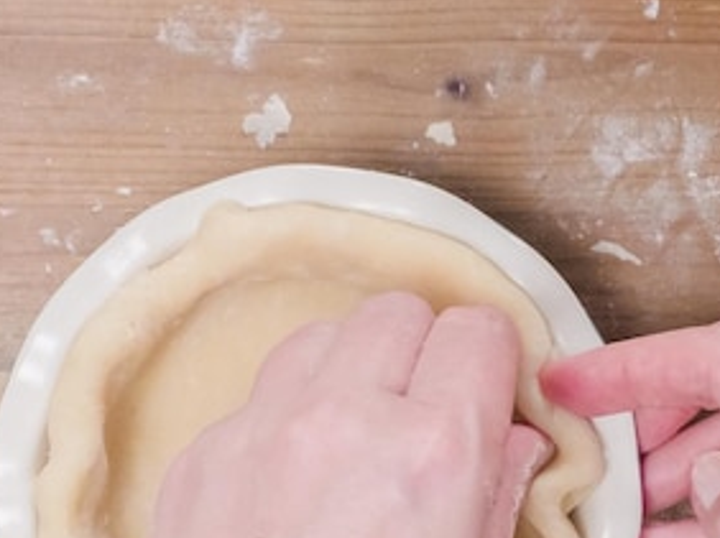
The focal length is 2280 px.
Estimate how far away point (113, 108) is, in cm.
68.8
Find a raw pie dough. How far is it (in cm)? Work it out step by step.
Pixel: (210, 373)
Opposite edges: (52, 434), (537, 373)
Size in pixels = sqrt((537 - 52)^2 + (434 - 373)^2) = 489 px
Actual size: about 13.6 cm
Depth = focal length * actual size / size in pixels = 2280 * 13.6 / 489 = 63.4 cm
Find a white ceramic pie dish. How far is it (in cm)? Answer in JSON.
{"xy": [371, 197], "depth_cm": 64.4}
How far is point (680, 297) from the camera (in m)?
0.69
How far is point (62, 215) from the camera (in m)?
0.69
